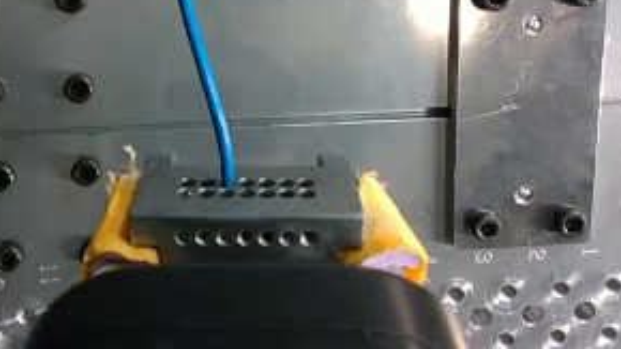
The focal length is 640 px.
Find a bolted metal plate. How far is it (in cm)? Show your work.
Position in the image: (527, 43)
Edge pixels: (452, 101), (598, 105)
Span in the image = √((598 - 452)² + (105 - 101)²) = 146 px
Actual span ≈ 5.0 cm
Depth = focal length · actual span / span in the image = 640 · 5.0 / 146 = 21.9 cm
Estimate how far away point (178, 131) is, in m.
0.227
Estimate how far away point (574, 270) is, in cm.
24.2
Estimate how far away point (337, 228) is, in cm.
11.0
